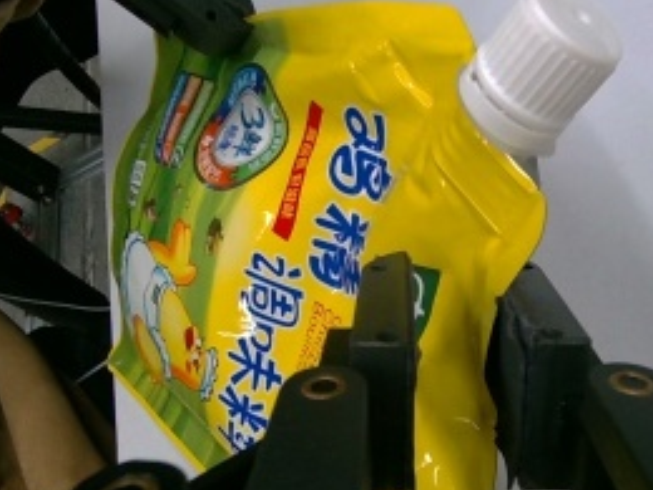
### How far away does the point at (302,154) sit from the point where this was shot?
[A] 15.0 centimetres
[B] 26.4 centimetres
[A] 15.0 centimetres

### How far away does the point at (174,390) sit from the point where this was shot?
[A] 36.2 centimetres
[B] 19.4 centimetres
[B] 19.4 centimetres

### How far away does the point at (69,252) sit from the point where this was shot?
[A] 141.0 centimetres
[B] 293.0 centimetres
[A] 141.0 centimetres

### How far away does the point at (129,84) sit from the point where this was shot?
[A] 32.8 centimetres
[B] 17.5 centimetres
[A] 32.8 centimetres

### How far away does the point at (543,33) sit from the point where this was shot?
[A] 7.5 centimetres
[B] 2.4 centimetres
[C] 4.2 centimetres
[A] 7.5 centimetres

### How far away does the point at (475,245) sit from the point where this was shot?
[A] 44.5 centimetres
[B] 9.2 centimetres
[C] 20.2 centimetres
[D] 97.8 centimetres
[B] 9.2 centimetres

